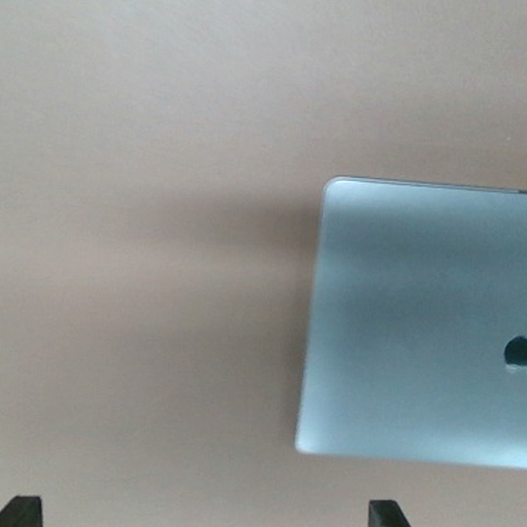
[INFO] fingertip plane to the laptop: 22.1 cm
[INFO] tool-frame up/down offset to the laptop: up by 2.5 cm
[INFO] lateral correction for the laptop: right by 18.7 cm
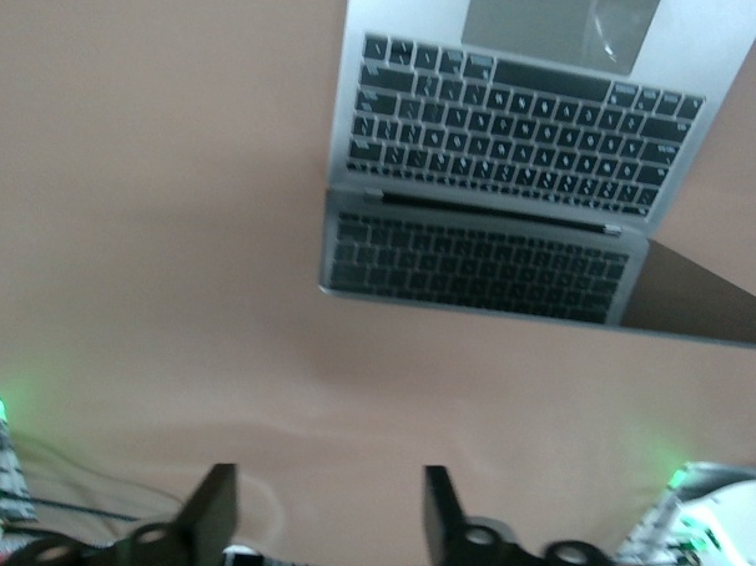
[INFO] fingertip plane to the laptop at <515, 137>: 24.2 cm
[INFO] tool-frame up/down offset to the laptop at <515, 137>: up by 17.7 cm
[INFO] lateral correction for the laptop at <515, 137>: right by 13.5 cm
